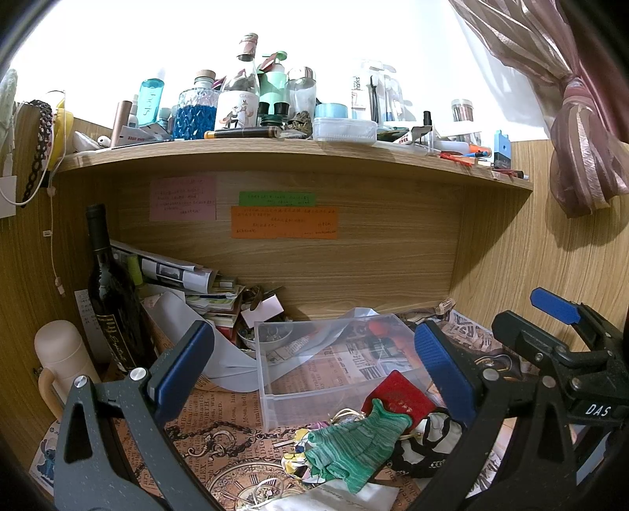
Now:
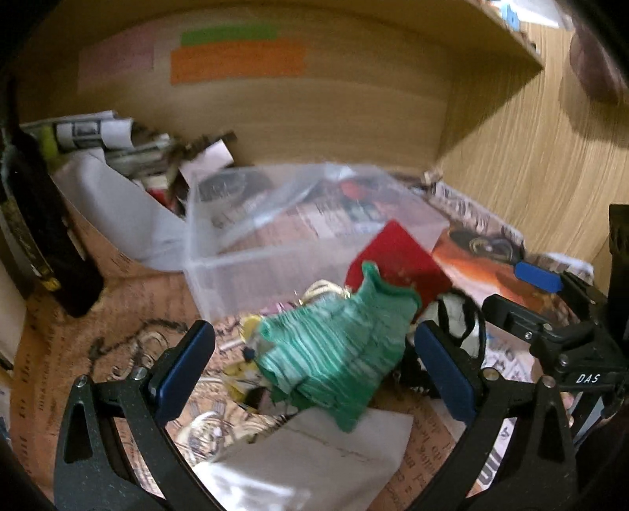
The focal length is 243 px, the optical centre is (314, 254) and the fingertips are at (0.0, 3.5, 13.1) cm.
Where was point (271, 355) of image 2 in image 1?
[313, 449]
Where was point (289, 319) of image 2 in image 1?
[324, 431]
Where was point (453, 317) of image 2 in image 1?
[436, 428]
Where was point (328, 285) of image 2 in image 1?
[351, 411]
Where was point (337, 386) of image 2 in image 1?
[349, 467]
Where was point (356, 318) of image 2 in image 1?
[363, 432]
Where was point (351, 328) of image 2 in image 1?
[360, 437]
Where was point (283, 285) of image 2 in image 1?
[320, 408]
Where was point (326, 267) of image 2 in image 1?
[352, 397]
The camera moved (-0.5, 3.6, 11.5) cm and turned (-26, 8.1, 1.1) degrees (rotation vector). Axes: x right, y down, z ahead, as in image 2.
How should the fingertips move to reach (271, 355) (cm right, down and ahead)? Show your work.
Same point in image 1: (313, 449)
Lens distortion: too large to triangulate
Estimated depth ~ 11.9 cm
Right of the camera ~ -2.3 cm
Down from the camera ~ 5.4 cm
Offset = (right, down, depth) - fingertips = (-2.3, 5.4, 11.9) - (0.0, 3.5, 13.1) = (-2.3, 1.9, -1.2) cm
Between the fingers? maybe
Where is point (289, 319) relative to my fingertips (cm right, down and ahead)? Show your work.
Same point in image 1: (324, 431)
Lens distortion: too large to triangulate
Estimated depth ~ 13.0 cm
Right of the camera = (x - centre x) * depth / focal length = (289 - 314) * 13.0 / 243 = -1.3 cm
Down from the camera = (y - centre y) * depth / focal length = (319 - 254) * 13.0 / 243 = 3.5 cm
Offset = (right, down, depth) - fingertips = (-1.3, 3.5, 13.0) - (0.0, 3.5, 13.1) = (-1.3, 0.0, -0.1) cm
Between the fingers? yes
